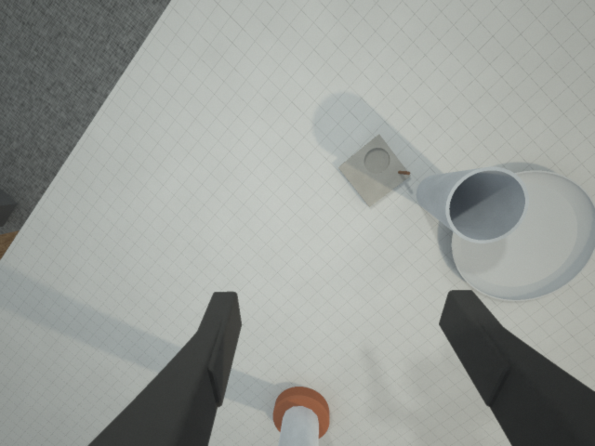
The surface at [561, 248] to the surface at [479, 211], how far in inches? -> 6 inches.
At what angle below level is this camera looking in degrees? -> 76 deg.
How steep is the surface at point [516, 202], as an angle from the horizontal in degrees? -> 85 deg.
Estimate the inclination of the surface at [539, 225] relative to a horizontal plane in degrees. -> 0 deg.
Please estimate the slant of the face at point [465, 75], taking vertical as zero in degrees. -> 90 deg.
